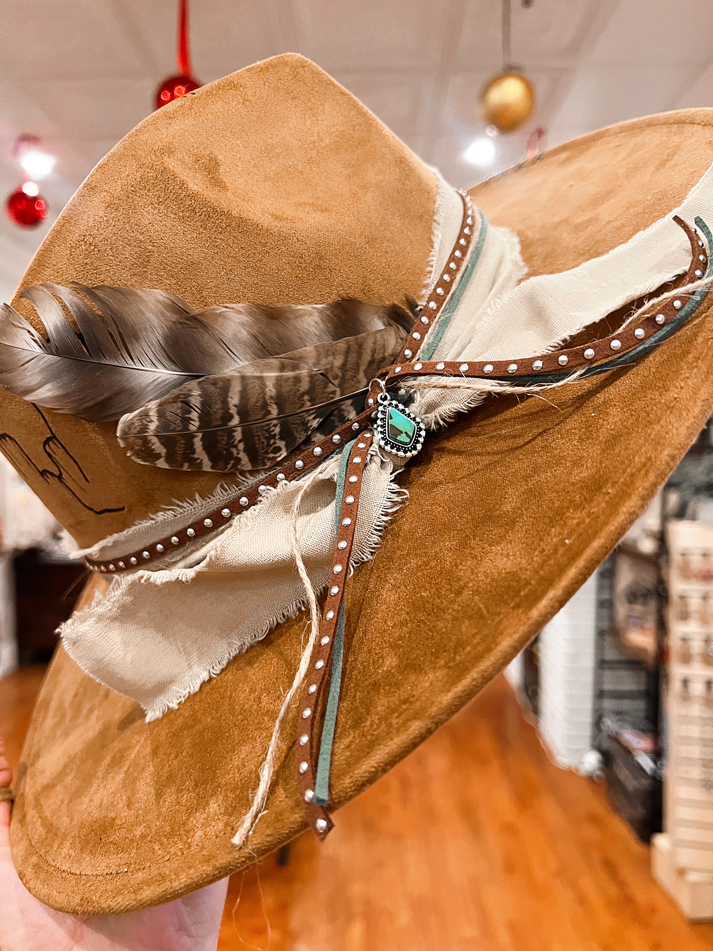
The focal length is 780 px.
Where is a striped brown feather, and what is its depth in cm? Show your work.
Location: (259, 407)
Edges: (128, 453), (402, 344)
Size in the image = √((402 − 128)² + (453 − 344)²) = 295 px
True size ≈ 11.2 cm
Distance = focal length × true size ÷ size in the image = 780 × 11.2 ÷ 295 = 29.6 cm
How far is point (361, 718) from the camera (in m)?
0.268
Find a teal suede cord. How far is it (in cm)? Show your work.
Location: (337, 659)
Edges: (323, 805), (352, 439)
Size in the image = √((352 − 323)² + (805 − 439)²) = 367 px
True size ≈ 12.5 cm
Distance = focal length × true size ÷ size in the image = 780 × 12.5 ÷ 367 = 26.6 cm
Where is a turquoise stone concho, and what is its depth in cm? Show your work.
Location: (398, 428)
Edges: (378, 398), (414, 455)
Size in the image = √((414 − 378)² + (455 − 398)²) = 67 px
True size ≈ 2.5 cm
Distance = focal length × true size ÷ size in the image = 780 × 2.5 ÷ 67 = 29.1 cm
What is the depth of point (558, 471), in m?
0.271
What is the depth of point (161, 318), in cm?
28.9
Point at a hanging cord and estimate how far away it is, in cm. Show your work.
Location: (298, 677)
Edges: (241, 843), (323, 463)
Size in the image = √((323 − 241)² + (843 − 463)²) = 389 px
True size ≈ 13.3 cm
Distance = focal length × true size ÷ size in the image = 780 × 13.3 ÷ 389 = 26.7 cm
